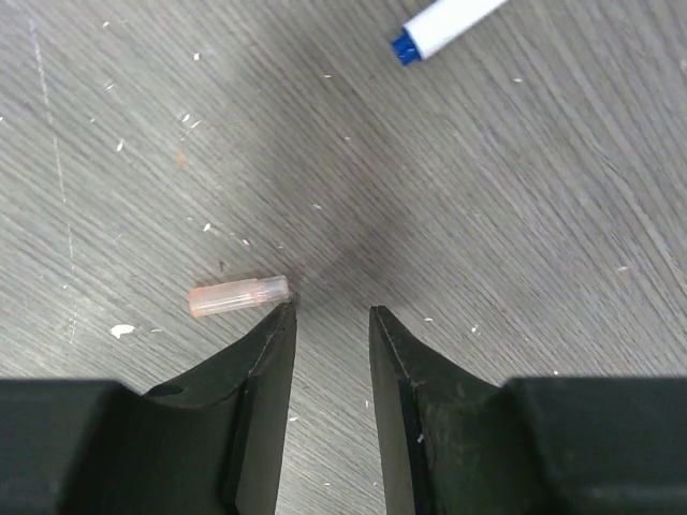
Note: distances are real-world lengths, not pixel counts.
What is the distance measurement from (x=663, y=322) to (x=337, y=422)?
137 mm

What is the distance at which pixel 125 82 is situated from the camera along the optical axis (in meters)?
0.116

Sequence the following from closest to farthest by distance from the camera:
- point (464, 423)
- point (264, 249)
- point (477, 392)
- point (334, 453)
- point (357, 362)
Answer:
point (464, 423)
point (477, 392)
point (264, 249)
point (357, 362)
point (334, 453)

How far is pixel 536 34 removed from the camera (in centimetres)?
11.2

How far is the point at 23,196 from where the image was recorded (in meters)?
0.131

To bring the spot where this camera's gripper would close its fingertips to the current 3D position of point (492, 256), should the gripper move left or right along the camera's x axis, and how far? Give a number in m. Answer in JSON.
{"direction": "right", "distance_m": 0.056}

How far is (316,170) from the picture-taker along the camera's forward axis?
129mm

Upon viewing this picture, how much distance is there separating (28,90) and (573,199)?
16.6 centimetres

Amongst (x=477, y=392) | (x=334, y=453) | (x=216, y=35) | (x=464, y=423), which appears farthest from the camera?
(x=334, y=453)

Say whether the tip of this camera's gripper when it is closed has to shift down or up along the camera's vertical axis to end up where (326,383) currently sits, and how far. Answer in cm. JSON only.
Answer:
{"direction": "down", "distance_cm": 3.2}

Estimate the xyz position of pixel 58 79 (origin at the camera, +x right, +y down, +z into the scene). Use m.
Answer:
(-0.077, -0.050, 0.115)

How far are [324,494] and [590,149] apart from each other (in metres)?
0.194

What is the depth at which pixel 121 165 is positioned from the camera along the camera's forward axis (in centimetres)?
12.7

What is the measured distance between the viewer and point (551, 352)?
0.552ft

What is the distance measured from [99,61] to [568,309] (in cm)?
17.4

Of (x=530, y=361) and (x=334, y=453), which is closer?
(x=530, y=361)

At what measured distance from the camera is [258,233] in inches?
5.48

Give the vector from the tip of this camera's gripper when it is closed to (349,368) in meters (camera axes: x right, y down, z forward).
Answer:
(0.007, 0.025, 0.021)

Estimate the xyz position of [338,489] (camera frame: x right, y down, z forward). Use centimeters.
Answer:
(0.0, 11.5, 21.1)

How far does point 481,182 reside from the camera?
132 mm

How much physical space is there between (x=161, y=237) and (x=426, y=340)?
0.340 ft

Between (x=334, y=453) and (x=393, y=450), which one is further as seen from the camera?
(x=334, y=453)

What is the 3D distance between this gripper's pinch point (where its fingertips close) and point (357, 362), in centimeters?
3.1

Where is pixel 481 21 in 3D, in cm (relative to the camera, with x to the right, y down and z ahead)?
(3.8, -6.3, 11.0)

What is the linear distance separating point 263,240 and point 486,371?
0.347 ft

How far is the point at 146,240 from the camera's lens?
0.459 feet

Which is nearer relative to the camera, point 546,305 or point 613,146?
point 613,146
